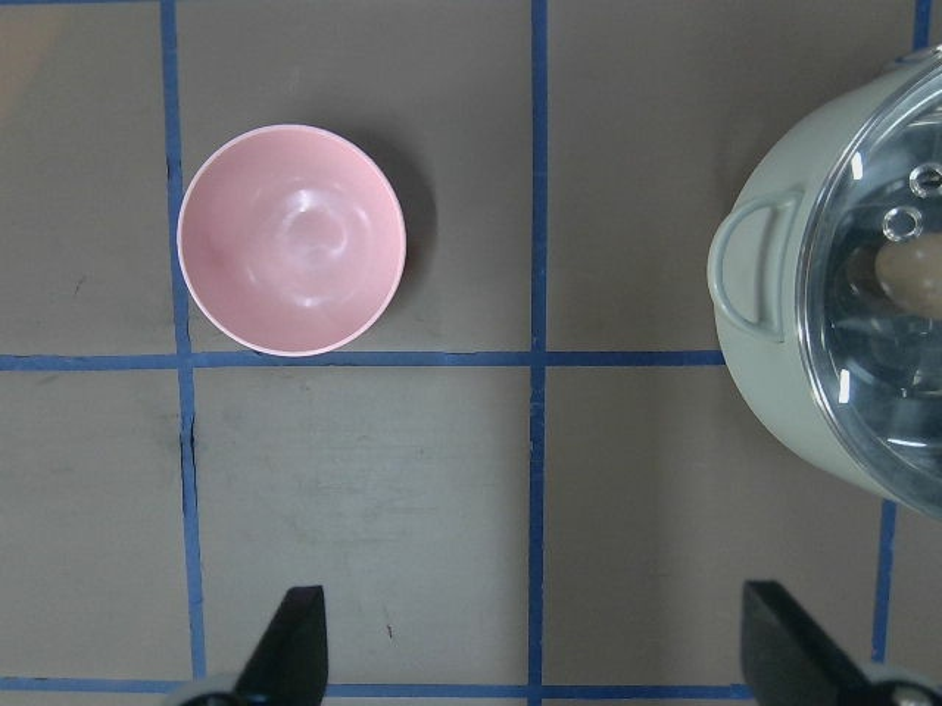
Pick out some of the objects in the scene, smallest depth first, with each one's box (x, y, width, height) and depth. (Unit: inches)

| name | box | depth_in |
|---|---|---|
| white pot | [708, 50, 234, 465] | 12.6 |
| pink bowl | [177, 125, 229, 231] | 17.4 |

